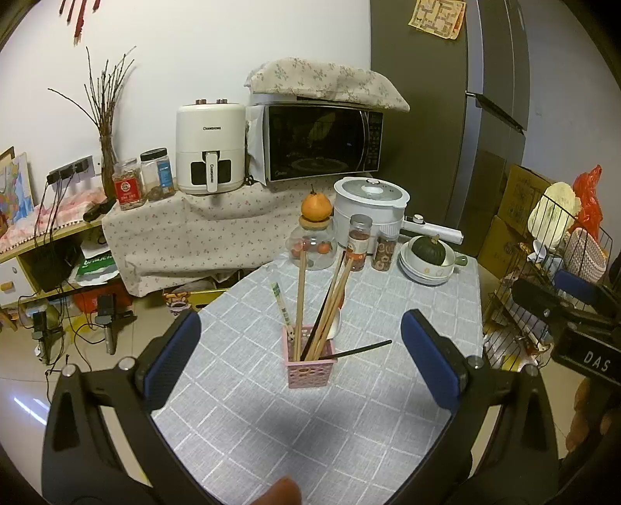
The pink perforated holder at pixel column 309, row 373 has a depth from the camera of 13 in.
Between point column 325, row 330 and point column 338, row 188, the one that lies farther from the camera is point column 338, row 188.
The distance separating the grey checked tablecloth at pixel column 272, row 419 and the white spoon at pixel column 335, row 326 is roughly 7 in.
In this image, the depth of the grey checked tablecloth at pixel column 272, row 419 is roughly 12 in.
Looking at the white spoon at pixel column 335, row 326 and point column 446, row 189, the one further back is point column 446, row 189.
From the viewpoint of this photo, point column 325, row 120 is 27 in away.
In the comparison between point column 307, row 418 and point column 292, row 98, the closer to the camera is point column 307, row 418.
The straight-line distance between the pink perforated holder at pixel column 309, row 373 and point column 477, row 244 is 45 in.
